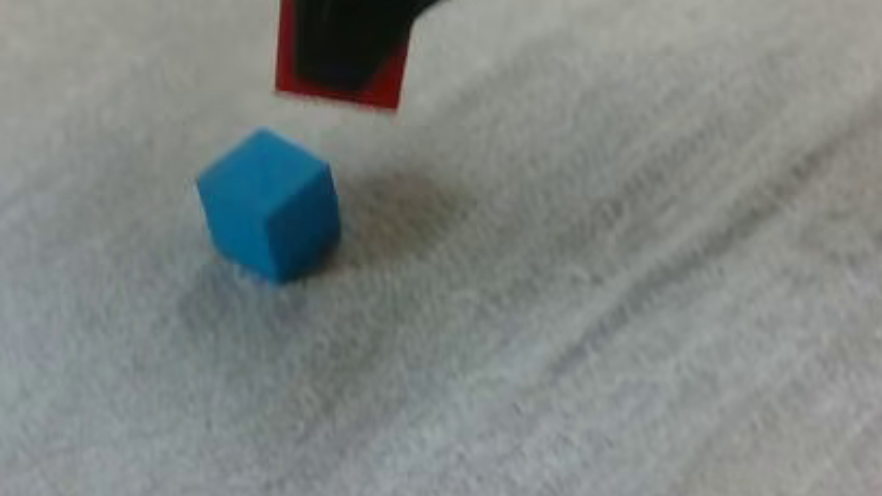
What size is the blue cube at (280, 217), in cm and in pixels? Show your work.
Actual span ≈ 5.9 cm
Opposite edges: (231, 151), (317, 266)
Span in pixels = √((317 - 231)² + (266 - 151)²) = 144 px
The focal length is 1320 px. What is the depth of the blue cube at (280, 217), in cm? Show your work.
Depth = focal length × actual span / span in pixels = 1320 × 5.9 / 144 = 54.1 cm
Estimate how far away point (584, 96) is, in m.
0.621
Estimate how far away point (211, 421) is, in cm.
50.5
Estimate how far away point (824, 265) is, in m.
0.542
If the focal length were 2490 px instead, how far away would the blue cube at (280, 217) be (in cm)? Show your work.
Depth = focal length × actual span / span in pixels = 2490 × 5.9 / 144 = 102.0 cm
